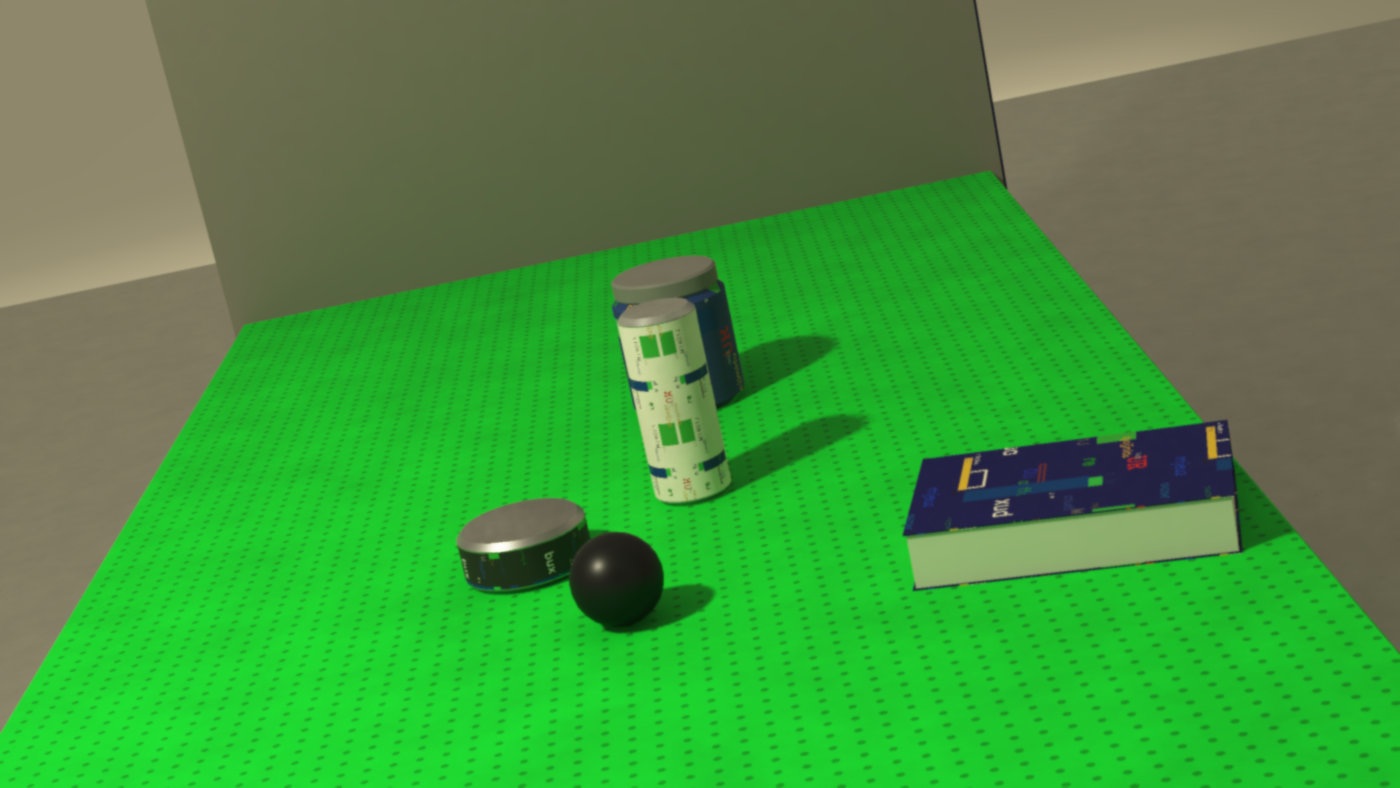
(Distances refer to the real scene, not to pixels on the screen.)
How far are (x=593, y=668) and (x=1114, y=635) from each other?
300mm

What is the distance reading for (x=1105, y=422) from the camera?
5.137 ft

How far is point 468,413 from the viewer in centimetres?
190.3

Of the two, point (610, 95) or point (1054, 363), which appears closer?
point (1054, 363)

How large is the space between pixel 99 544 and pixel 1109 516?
2.86 m

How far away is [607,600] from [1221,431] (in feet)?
1.25

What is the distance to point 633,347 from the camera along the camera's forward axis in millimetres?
1546

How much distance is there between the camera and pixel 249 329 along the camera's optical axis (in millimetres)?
2365

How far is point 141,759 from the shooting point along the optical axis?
134.4cm

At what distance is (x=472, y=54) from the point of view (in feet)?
7.62

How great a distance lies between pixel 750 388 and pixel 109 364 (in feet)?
11.87

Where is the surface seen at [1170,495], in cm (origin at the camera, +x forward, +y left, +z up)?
(131.6, -26.6, -5.7)

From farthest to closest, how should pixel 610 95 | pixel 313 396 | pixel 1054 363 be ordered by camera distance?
1. pixel 610 95
2. pixel 313 396
3. pixel 1054 363

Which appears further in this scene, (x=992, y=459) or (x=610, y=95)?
(x=610, y=95)

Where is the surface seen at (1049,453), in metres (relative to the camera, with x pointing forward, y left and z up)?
(1.423, -0.214, -0.036)

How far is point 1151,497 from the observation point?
1319mm

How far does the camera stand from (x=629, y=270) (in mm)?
1800
